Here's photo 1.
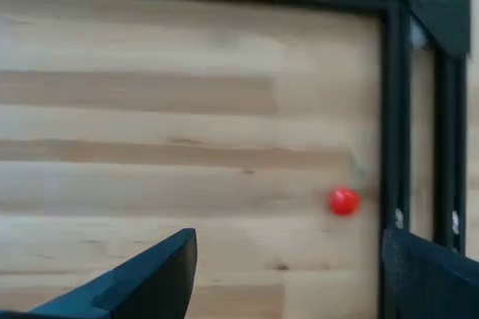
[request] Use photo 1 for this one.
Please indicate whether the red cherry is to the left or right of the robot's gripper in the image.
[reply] right
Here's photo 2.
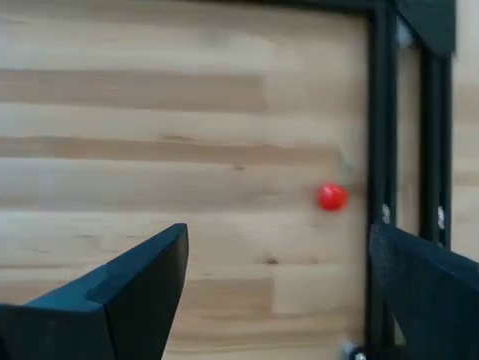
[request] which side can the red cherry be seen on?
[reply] right
